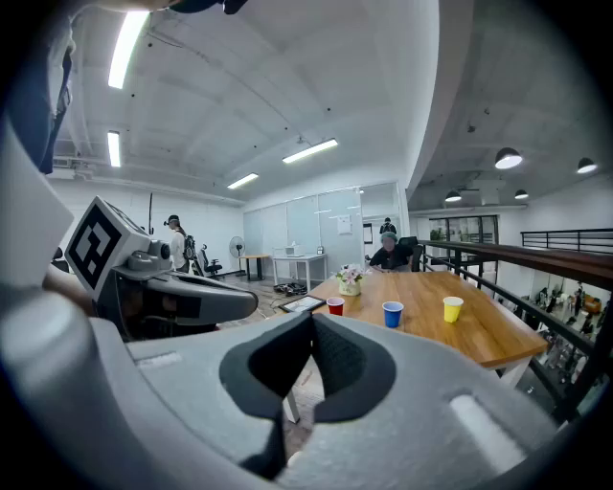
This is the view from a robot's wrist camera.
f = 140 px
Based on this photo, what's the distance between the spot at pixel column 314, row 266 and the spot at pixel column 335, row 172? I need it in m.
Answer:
2.661 m
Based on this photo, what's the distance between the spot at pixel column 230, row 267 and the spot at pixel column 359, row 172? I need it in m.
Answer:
5.240 m
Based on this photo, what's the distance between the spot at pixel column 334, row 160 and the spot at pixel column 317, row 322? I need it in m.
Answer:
4.292 m
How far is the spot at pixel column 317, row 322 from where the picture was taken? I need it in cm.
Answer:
9.4 cm
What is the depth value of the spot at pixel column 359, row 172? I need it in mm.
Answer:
3383 mm
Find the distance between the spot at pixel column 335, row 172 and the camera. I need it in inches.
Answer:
145.2 in
